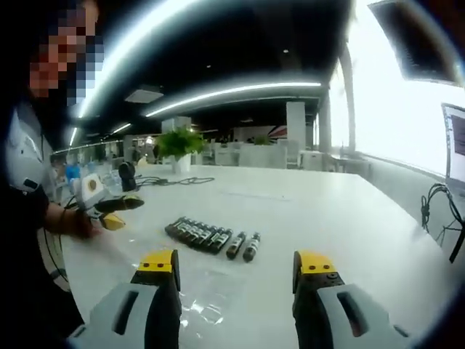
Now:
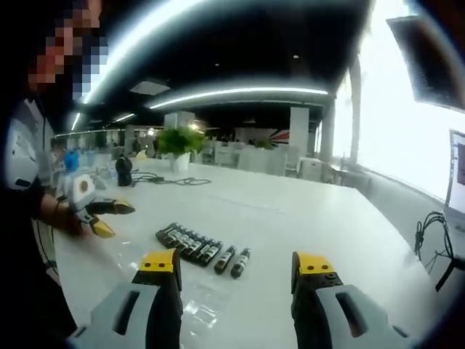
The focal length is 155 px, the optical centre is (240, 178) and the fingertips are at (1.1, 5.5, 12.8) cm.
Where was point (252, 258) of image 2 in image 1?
[263, 243]
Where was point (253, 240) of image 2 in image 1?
[261, 226]
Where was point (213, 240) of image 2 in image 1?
[223, 228]
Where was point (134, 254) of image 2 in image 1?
[141, 249]
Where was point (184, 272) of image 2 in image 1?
[194, 261]
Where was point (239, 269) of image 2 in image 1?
[251, 252]
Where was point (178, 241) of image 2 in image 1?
[188, 232]
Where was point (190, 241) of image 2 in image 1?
[200, 231]
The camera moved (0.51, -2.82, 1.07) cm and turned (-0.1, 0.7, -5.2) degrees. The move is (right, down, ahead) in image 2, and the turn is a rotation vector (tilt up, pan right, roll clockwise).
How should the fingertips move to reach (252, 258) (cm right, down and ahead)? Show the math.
In image 1: (263, 243)
Lens distortion: too large to triangulate
Estimated depth ≈ 26.9 cm
Right of the camera ≈ 2.3 cm
Down from the camera ≈ 15.5 cm
From the fingertips = (right, down, depth) - fingertips = (2.3, 15.5, 26.9) - (1.1, 5.5, 12.8) = (1.2, 10.0, 14.1) cm
Is that point where the fingertips would close? no
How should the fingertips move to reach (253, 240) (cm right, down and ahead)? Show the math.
In image 1: (261, 226)
Lens distortion: too large to triangulate
Estimated depth ≈ 33.3 cm
Right of the camera ≈ 2.9 cm
Down from the camera ≈ 14.1 cm
From the fingertips = (right, down, depth) - fingertips = (2.9, 14.1, 33.3) - (1.1, 5.5, 12.8) = (1.8, 8.6, 20.5) cm
Is that point where the fingertips would close? no
